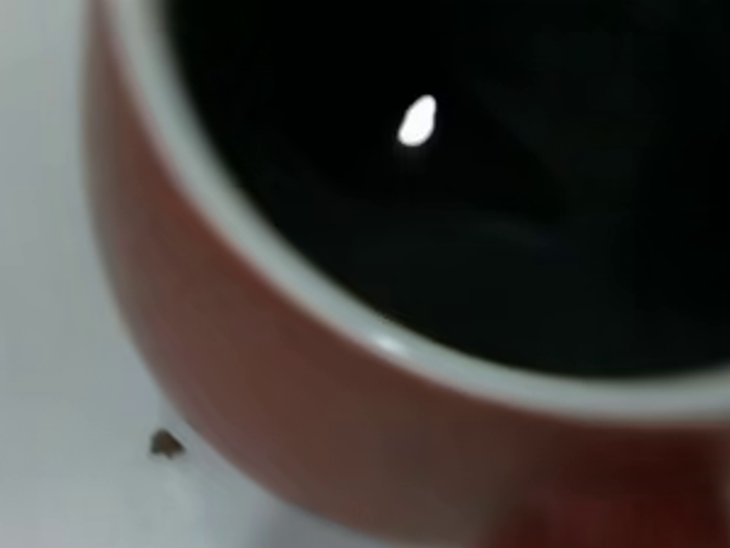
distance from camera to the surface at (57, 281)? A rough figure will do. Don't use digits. Twenty-two centimetres.
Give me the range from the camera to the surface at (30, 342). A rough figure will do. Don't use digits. Twenty-one centimetres.
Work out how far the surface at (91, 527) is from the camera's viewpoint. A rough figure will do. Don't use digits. Twenty-one centimetres.
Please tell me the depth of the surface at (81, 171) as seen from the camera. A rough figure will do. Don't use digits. Twenty-two centimetres.
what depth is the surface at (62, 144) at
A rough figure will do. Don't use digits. Twenty-two centimetres.
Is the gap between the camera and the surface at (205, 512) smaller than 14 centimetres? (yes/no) No.
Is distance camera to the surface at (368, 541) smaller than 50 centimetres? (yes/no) Yes.
